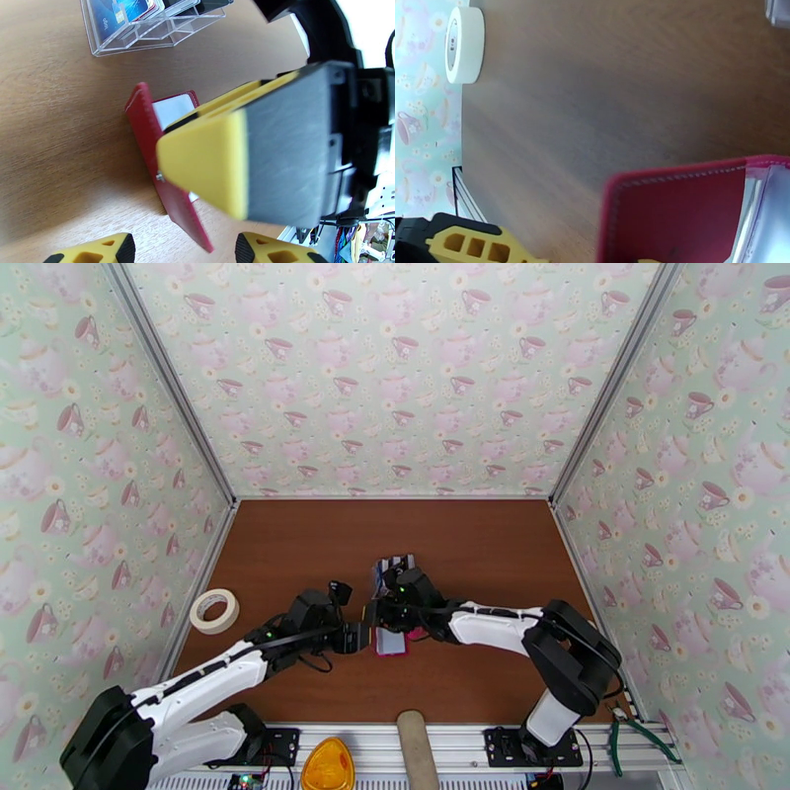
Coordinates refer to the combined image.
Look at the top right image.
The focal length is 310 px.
up-down alignment to the card holder located at (674, 212), tool frame - Up: 13 mm.
the card holder located at (674, 212) sideways distance from gripper - Right: 20 mm.
distance from camera to the card holder located at (674, 212) - 93 mm.
